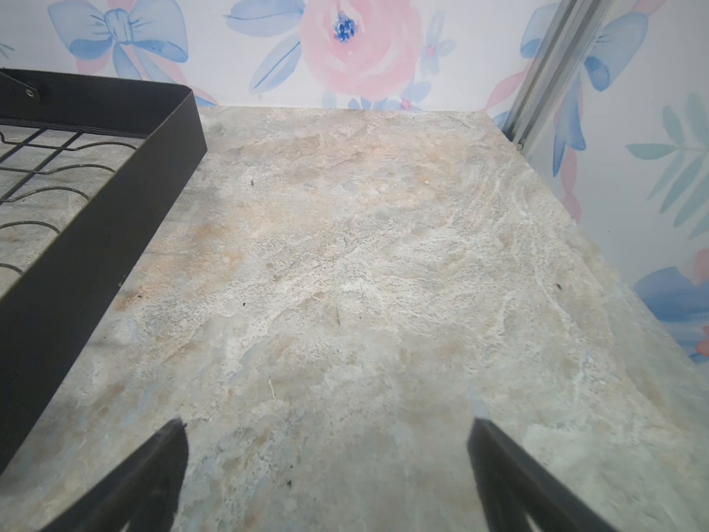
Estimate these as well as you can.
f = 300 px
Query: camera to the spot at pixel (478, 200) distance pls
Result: About 0.305 metres from the camera.
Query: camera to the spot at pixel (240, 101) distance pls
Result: About 0.382 metres from the camera.
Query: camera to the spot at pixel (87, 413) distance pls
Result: About 0.149 metres from the camera.
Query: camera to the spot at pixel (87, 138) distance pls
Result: About 0.265 metres from the camera.
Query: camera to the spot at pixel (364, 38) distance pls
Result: About 0.353 metres from the camera.
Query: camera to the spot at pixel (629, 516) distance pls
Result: About 0.159 metres from the camera.
